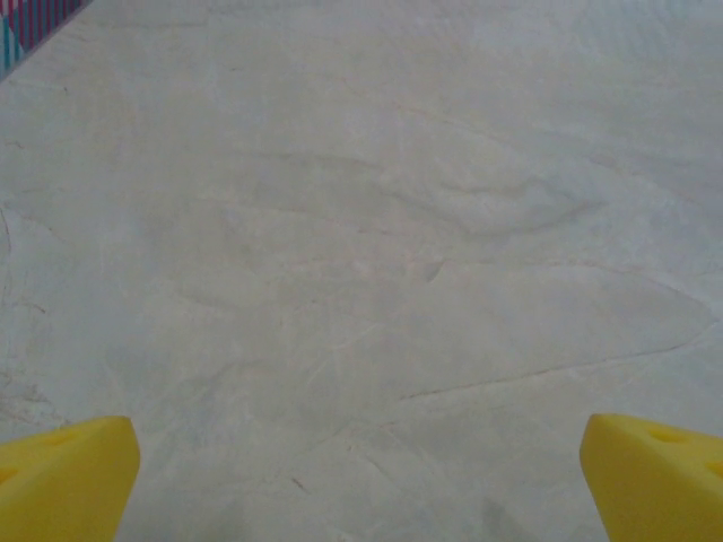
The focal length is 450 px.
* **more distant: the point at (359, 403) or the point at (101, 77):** the point at (101, 77)
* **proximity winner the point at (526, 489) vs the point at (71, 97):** the point at (526, 489)
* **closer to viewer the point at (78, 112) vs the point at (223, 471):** the point at (223, 471)
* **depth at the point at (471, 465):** 13.1 centimeters
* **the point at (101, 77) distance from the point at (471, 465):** 28.4 centimeters
